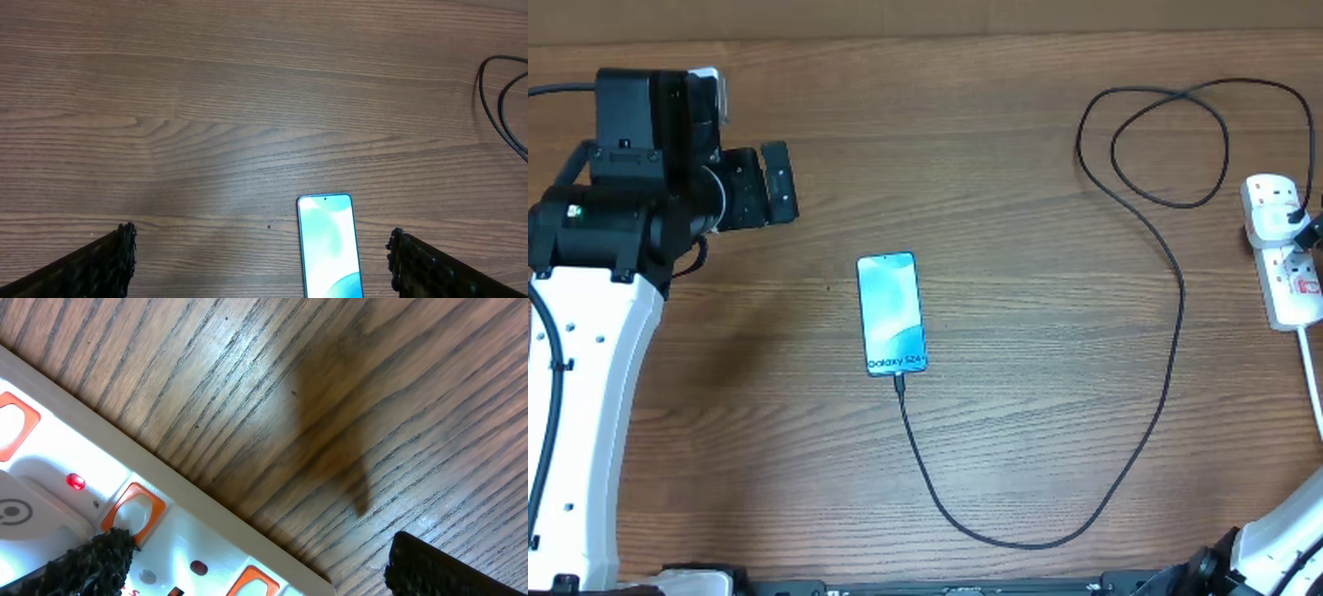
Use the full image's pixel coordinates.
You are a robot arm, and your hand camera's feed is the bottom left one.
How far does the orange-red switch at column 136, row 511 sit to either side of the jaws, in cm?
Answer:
left by 4.6 cm
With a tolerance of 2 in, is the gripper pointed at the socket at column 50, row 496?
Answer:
no
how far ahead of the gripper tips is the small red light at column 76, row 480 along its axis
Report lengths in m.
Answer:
roughly 0.009 m
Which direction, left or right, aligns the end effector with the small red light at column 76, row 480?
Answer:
left
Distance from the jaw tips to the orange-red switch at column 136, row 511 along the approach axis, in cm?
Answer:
roughly 0.7 cm
